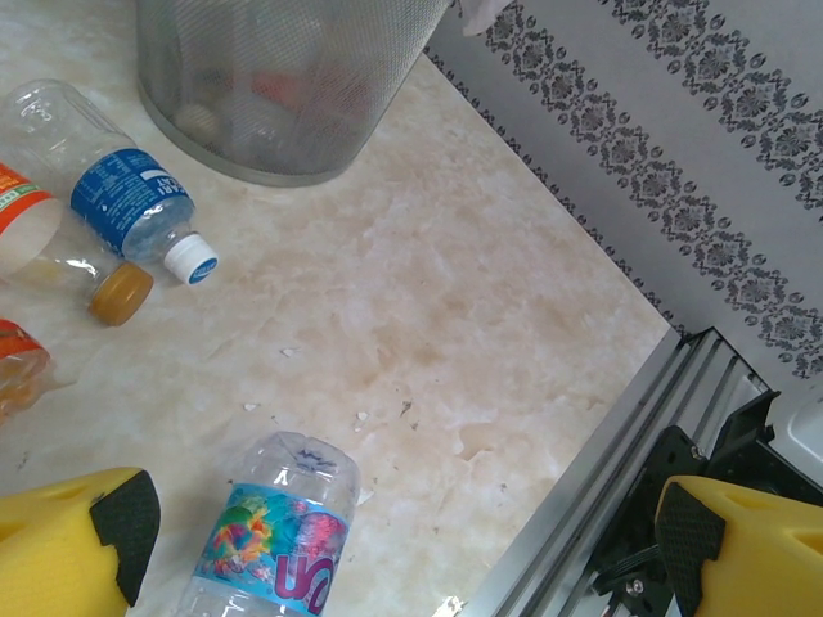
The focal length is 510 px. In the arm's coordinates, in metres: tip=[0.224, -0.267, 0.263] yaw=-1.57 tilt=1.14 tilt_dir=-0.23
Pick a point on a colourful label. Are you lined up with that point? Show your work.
Colourful label: at (270, 540)
Going straight down, the gripper lands at: (222, 599)
Offset right in the image ≈ 0.016 m
Offset up in the image ≈ 0.025 m
Image right, in the arm's axes = (cos(yaw), sin(yaw)) = (cos(-1.57), sin(-1.57)) = (0.001, -1.000)
Image up, in the arm's axes = (-sin(yaw), cos(yaw)) = (1.000, 0.001)
Move = offset right * image right + offset up * image up = 0.016 * (0.001, -1.000) + 0.025 * (1.000, 0.001) = (0.025, -0.016) m
Goal = tip + move = (0.224, -0.267) + (0.025, -0.016) = (0.249, -0.283) m
Distance to move = sqrt(0.025^2 + (-0.016)^2) = 0.030 m
Lined up (within 0.02 m)? 0.030 >= 0.02, so no
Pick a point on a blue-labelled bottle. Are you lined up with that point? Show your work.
Blue-labelled bottle: at (129, 206)
Going straight down, the gripper lands at: (222, 599)
Offset right in the image ≈ -0.103 m
Offset up in the image ≈ 0.211 m
Image right, in the arm's axes = (cos(yaw), sin(yaw)) = (cos(-1.57), sin(-1.57)) = (0.001, -1.000)
Image up, in the arm's axes = (-sin(yaw), cos(yaw)) = (1.000, 0.001)
Move = offset right * image right + offset up * image up = -0.103 * (0.001, -1.000) + 0.211 * (1.000, 0.001) = (0.211, 0.103) m
Goal = tip + move = (0.224, -0.267) + (0.211, 0.103) = (0.435, -0.164) m
Distance to move = sqrt(0.211^2 + 0.103^2) = 0.235 m
Lined up (within 0.02 m)? 0.235 >= 0.02, so no
